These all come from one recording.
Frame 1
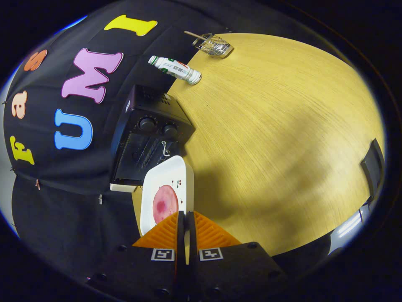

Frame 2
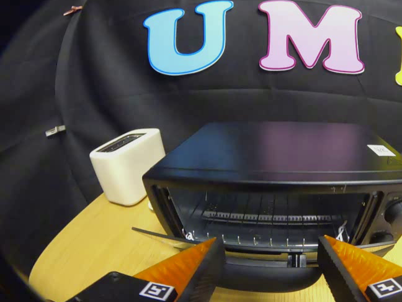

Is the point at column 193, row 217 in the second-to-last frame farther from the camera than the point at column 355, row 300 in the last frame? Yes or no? Yes.
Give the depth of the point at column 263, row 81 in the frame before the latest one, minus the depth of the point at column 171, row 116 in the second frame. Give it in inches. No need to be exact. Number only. -18
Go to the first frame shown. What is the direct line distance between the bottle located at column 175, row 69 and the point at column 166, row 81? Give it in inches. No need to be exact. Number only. 14
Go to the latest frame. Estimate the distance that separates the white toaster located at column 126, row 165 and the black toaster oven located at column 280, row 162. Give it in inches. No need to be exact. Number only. 14
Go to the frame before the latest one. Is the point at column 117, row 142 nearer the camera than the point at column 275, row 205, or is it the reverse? point at column 275, row 205
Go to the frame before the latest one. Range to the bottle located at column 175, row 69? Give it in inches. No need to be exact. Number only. 14
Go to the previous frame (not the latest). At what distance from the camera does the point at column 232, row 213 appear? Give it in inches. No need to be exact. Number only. 10
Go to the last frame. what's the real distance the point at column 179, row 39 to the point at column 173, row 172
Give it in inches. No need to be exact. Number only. 24
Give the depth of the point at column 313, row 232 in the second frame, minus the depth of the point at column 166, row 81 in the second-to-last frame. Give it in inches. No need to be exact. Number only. -17
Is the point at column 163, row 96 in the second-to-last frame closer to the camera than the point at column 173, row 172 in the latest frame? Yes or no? No.
